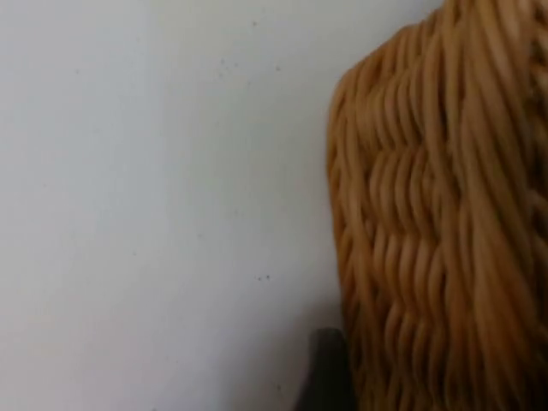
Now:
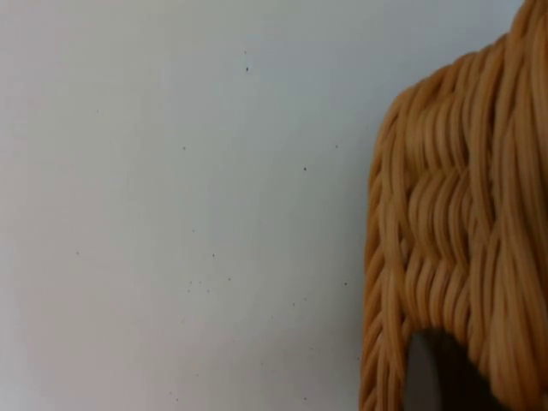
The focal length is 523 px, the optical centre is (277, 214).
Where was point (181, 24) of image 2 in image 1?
out of view
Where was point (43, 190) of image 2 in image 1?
out of view
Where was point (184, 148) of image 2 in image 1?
out of view
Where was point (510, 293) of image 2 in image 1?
moved
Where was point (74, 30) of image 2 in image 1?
out of view
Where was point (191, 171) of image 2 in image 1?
out of view
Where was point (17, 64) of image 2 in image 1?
out of view
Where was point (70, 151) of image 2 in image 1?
out of view
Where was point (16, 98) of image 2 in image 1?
out of view
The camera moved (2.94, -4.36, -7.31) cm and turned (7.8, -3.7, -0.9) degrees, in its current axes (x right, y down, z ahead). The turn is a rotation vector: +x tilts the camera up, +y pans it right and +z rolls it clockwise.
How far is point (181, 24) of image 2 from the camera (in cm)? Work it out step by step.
Match in image 1: out of view, so can't triangulate
Depth by eye ~ 19.7 cm
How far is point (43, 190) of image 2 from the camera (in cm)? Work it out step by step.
Match in image 1: out of view, so can't triangulate
Depth by eye ~ 16.7 cm
